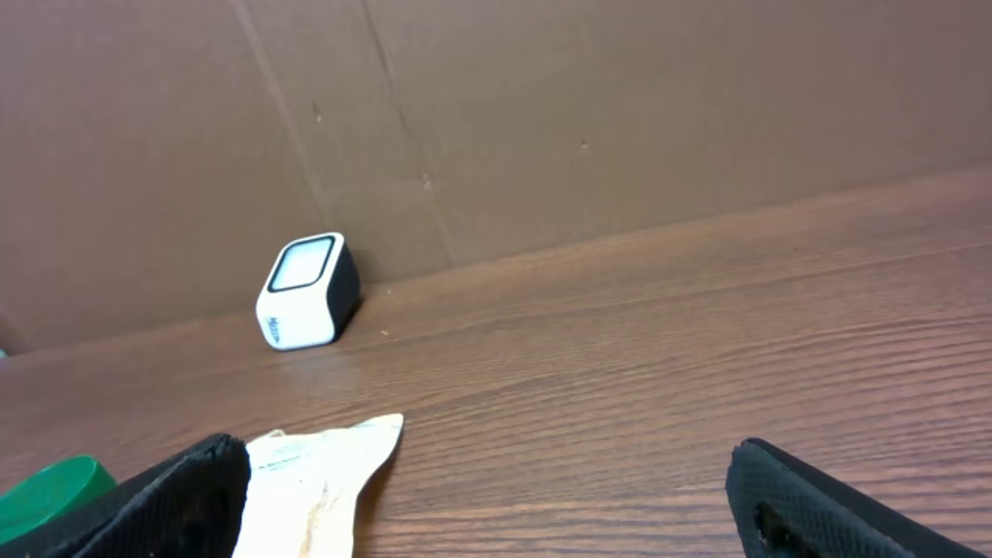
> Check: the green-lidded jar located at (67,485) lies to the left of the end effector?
yes
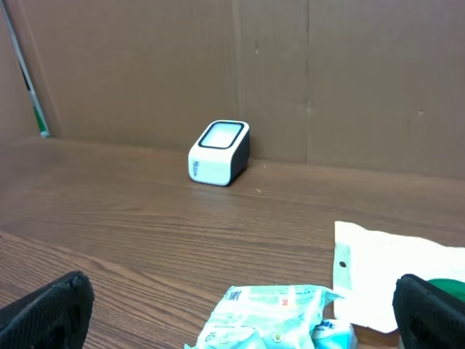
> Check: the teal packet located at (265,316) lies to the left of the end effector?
no
